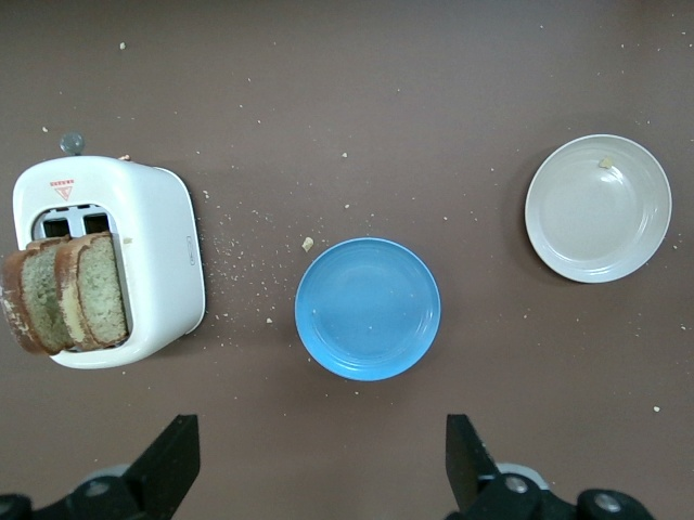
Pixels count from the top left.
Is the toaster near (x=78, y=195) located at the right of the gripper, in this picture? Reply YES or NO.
NO.
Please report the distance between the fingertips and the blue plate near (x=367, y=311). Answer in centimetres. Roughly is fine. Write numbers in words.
Forty-three centimetres.
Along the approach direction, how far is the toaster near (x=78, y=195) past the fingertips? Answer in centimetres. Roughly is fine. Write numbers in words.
Twenty-six centimetres.
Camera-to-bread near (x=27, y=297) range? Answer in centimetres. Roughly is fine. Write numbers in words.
Thirty-seven centimetres.
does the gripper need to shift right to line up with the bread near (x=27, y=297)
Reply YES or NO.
NO.
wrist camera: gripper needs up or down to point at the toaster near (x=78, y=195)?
Up.
